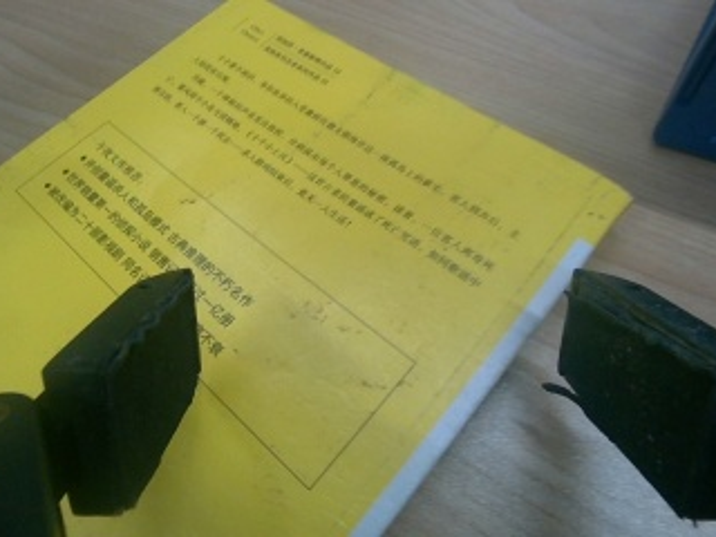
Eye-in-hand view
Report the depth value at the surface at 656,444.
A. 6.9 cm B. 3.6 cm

A

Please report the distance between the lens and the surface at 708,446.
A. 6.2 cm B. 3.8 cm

A

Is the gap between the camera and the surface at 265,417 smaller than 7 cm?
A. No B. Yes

A

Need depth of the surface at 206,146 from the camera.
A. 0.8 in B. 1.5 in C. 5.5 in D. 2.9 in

C

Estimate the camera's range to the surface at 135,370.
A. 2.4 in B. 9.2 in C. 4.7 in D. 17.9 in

A

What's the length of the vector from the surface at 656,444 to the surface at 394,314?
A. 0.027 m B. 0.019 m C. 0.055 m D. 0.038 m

C

